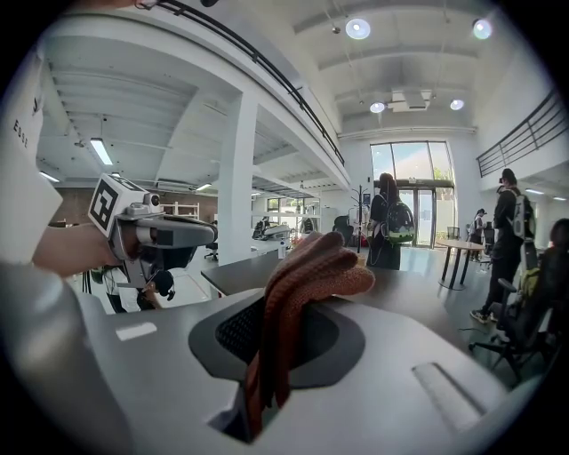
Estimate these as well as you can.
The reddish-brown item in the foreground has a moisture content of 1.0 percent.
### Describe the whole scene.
This is a fisheye view of a bright, high-ceilinged indoor space with white walls, an upper level with railings and tall glass doors at the back. A reddish-brown, folded soft-looking item is in the foreground, and a hand with a device is on the left. Several people are standing around, with tables and office chairs nearby.

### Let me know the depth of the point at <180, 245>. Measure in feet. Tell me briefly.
Its depth is about 0.4 ft.

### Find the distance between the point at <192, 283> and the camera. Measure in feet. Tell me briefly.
7.4 ft from the camera.

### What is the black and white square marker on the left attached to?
A hand-held device at the person's hand

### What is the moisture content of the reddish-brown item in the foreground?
Its moisture content is 1.0 percent.

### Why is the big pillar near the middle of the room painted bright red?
The pillar is not red; it is white.

